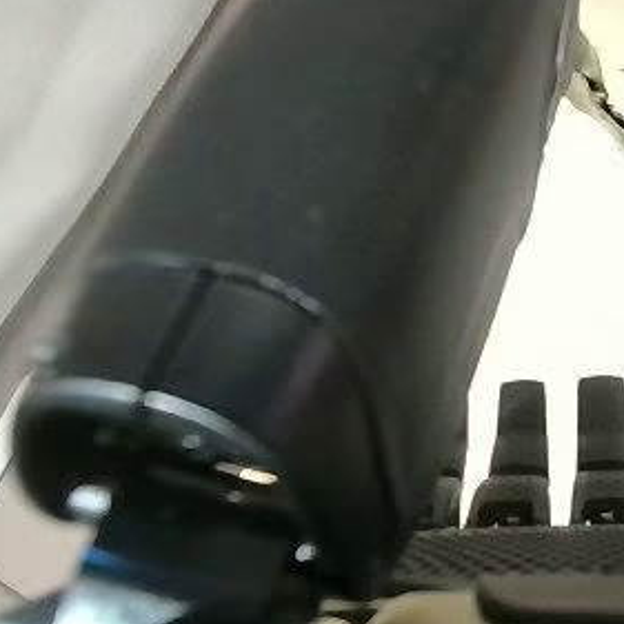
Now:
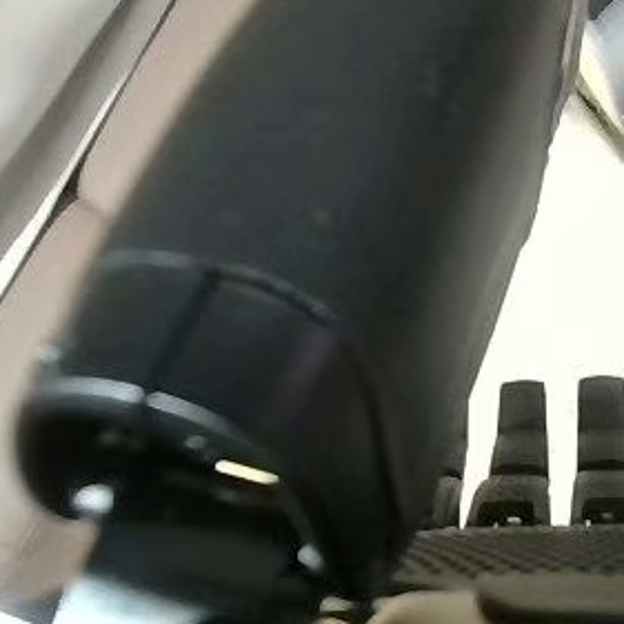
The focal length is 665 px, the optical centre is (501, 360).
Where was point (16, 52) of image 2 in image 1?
[76, 123]
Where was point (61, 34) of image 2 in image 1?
[121, 100]
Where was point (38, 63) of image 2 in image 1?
[98, 132]
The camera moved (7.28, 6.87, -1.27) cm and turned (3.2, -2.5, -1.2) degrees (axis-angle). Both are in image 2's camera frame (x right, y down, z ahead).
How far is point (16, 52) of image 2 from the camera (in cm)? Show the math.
In image 1: (76, 123)
Lens distortion: too large to triangulate
Estimated depth: about 39.2 cm
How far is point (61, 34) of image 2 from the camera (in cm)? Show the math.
In image 1: (121, 100)
Lens distortion: small
Without the rotation = (121, 100) rotated by (-3.2, 2.5, 1.2) degrees = (170, 140)
Disparity in x = 170 - 61 = 109 px
Pixels from centre = 170 - 501 = -331 px
Depth = (focal length * move right - pixels from centre * move ahead) / disparity = (665 * 7.28 - (-331) * (-1.27)) / 109 = (4841.2 - 420.37) / 109 = 4420.83 / 109 = 40.6 cm
